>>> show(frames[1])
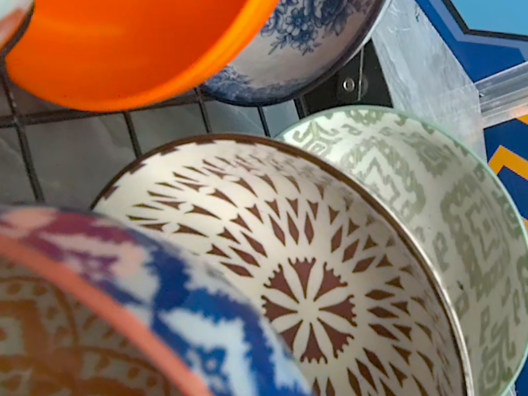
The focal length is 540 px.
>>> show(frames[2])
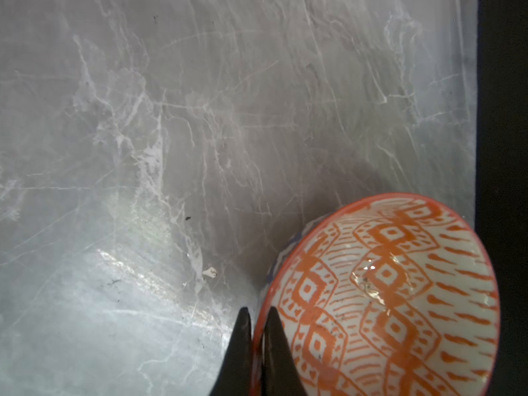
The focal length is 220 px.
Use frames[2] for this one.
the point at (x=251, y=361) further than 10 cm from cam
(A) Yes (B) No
(B)
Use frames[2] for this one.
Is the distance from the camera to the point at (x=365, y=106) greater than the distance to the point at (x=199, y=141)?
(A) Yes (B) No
(A)
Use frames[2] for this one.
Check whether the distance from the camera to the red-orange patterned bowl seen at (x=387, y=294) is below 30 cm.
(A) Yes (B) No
(A)
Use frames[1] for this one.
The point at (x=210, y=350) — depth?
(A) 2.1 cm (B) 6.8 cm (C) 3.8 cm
(B)
